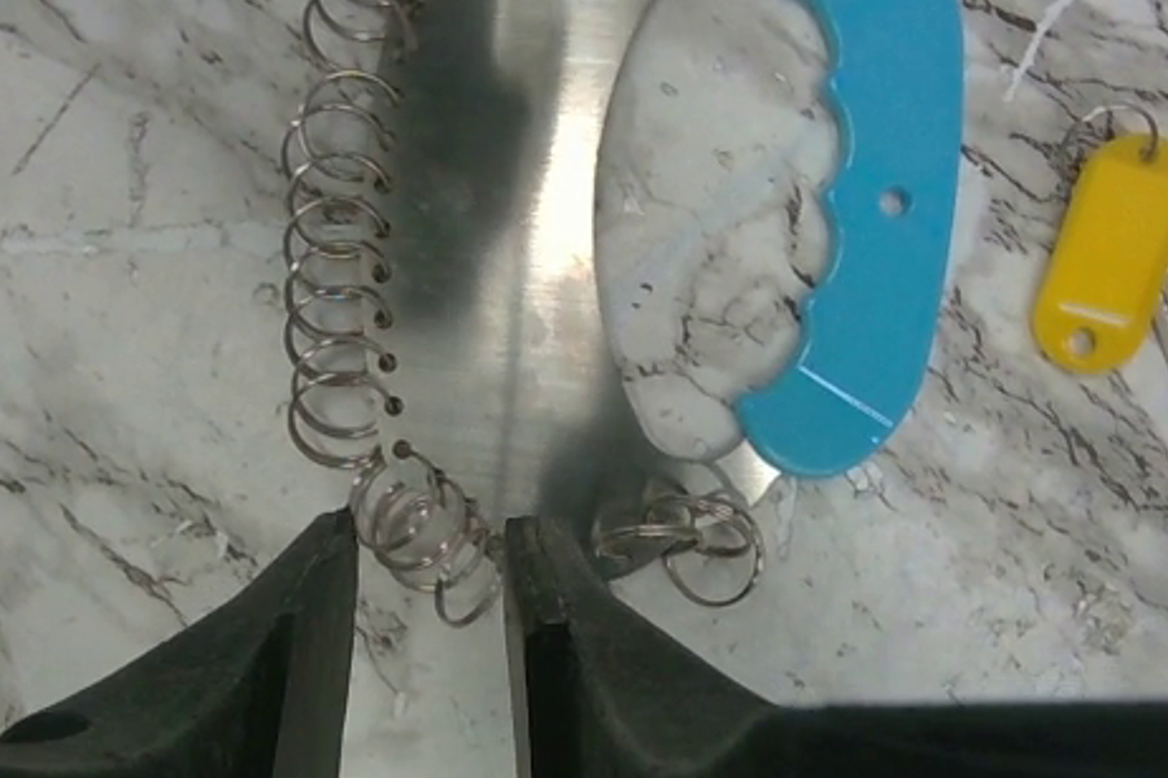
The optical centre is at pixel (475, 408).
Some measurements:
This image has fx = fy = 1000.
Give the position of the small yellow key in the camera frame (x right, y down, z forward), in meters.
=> (0.131, -0.039, 0.196)
